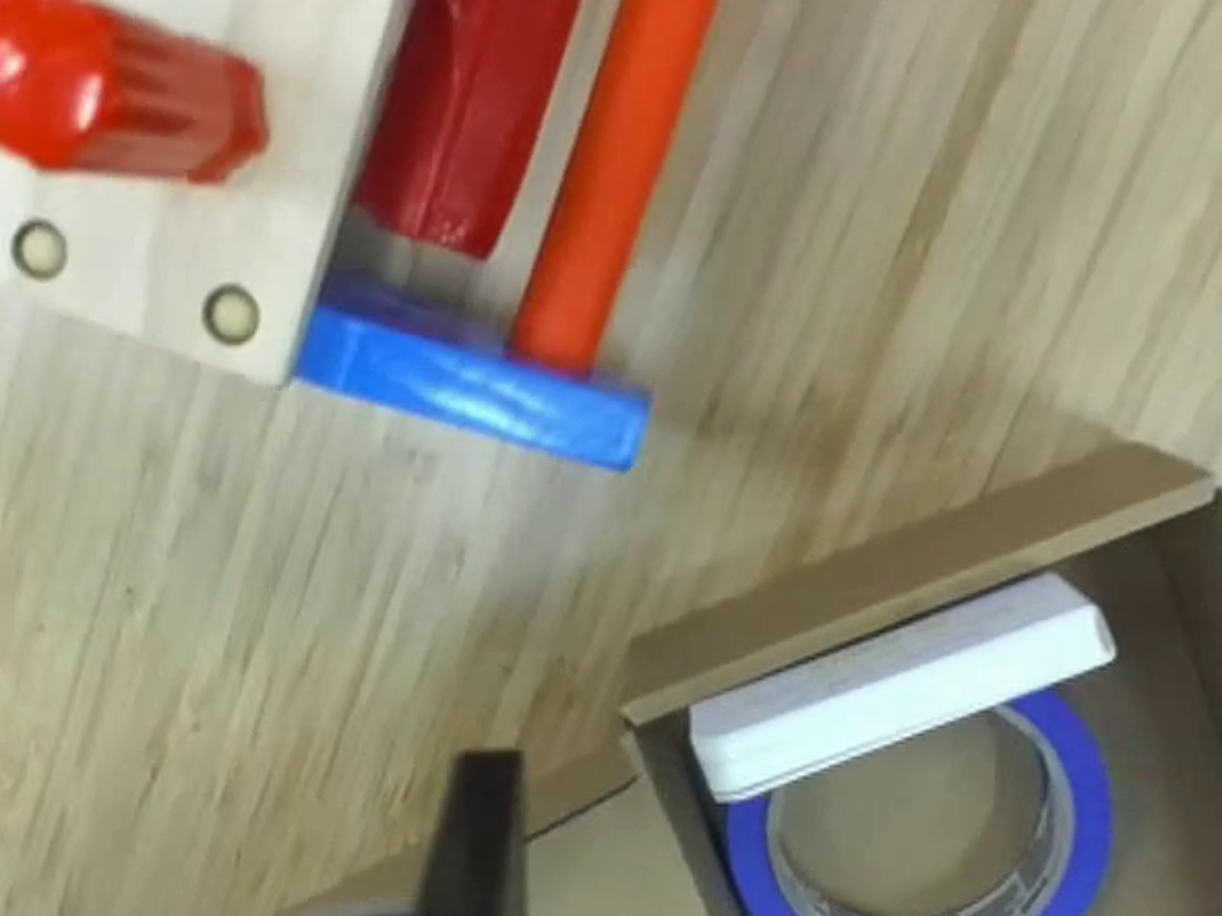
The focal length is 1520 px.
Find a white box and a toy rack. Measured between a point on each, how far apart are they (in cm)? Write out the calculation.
White box: at (900, 687), depth ≈ 32.9 cm
Toy rack: at (323, 79), depth ≈ 27.8 cm
Gap across the image ≈ 16.1 cm
Depth gap = 32.9 - 27.8 = 5.1 cm
Distance = √(gap across the image² + depth gap²) = √(16.1² + 5.1²) = 16.9 cm
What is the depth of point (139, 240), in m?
0.285
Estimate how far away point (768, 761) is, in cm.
33.1
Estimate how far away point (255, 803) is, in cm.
44.1
